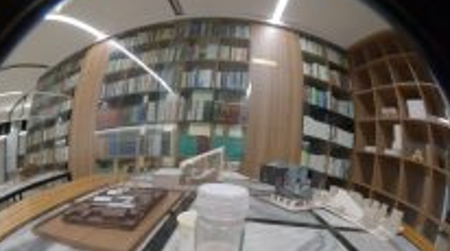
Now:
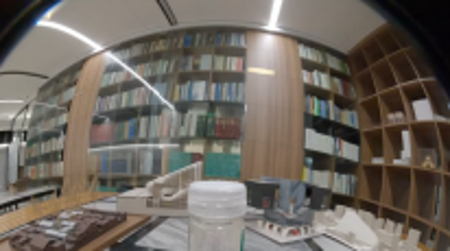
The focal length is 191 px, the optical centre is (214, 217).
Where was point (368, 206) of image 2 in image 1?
[359, 188]
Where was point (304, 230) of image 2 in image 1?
[306, 203]
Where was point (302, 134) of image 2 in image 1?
[301, 121]
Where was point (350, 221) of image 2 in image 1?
[342, 199]
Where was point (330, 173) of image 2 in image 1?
[326, 157]
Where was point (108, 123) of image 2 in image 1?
[114, 108]
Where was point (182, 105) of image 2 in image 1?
[189, 92]
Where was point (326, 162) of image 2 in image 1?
[322, 147]
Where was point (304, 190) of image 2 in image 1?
[307, 173]
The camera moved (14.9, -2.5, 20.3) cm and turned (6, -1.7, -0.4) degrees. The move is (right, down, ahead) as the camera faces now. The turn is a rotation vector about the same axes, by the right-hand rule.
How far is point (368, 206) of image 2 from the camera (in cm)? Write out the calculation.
Same point in image 1: (359, 188)
Lens distortion: too large to triangulate
Estimated depth ≈ 202.4 cm
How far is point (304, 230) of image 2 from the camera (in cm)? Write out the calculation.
Same point in image 1: (306, 203)
Lens distortion: too large to triangulate
Estimated depth ≈ 70.0 cm
